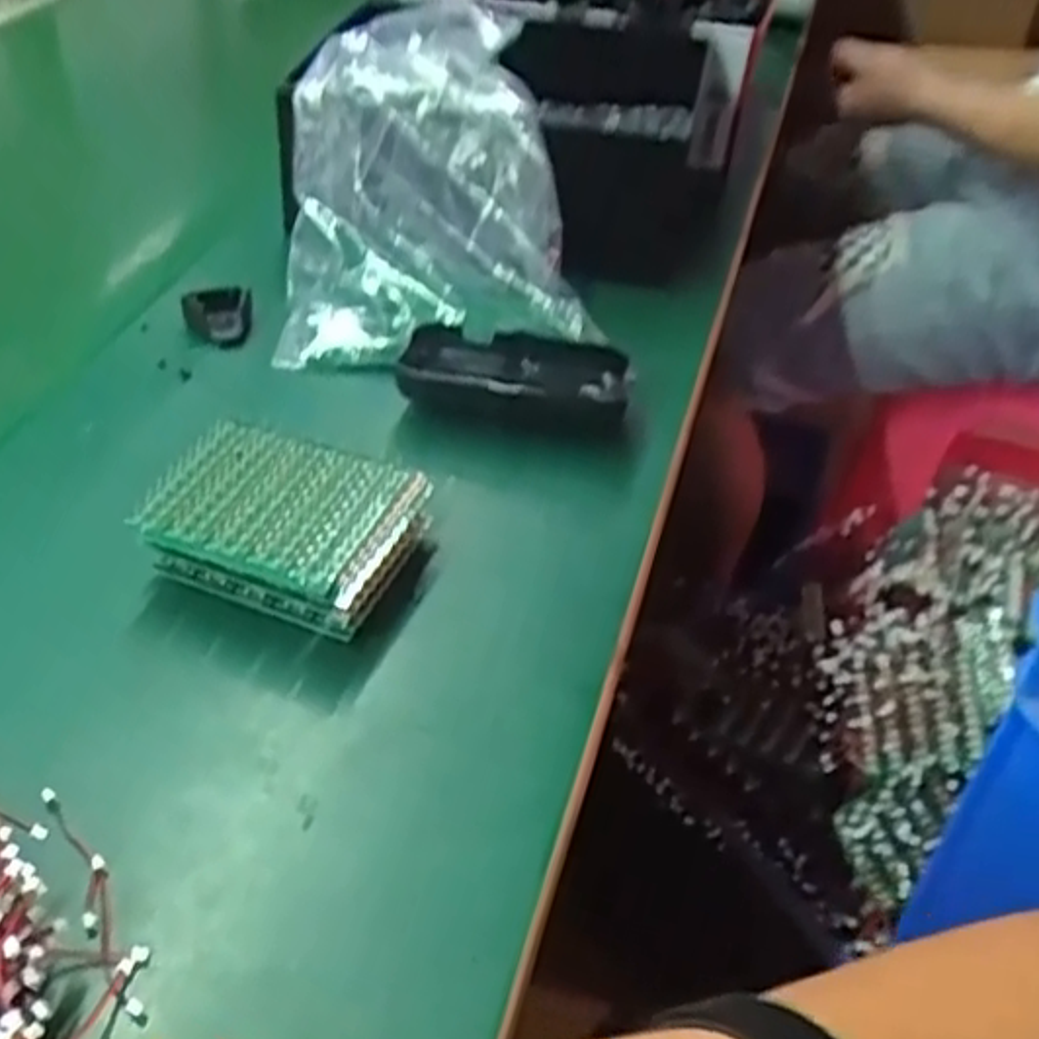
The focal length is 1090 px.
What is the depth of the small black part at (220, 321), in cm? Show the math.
Edges: (182, 313), (252, 313)
Actual size: about 3.8 cm
Size in pixels = 252 - 182 = 70 px
Distance from the camera = focal length * actual size / size in pixels = 1090 * 3.8 / 70 = 59.2 cm
